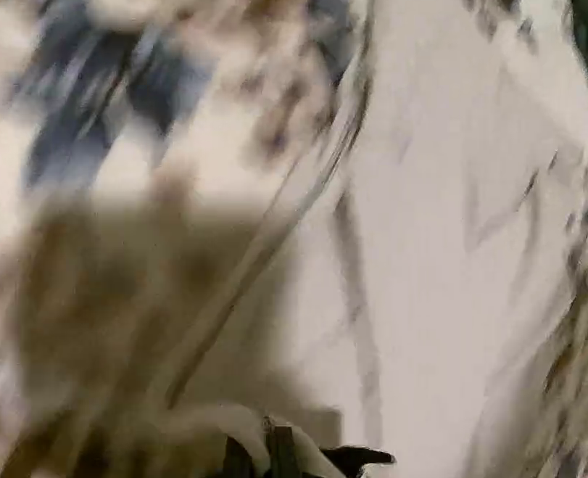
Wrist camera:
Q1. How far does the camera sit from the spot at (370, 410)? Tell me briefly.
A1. Maybe 241mm.

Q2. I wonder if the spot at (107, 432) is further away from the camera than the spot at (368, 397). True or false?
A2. False

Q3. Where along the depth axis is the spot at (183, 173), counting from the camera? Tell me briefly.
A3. Around 194mm.

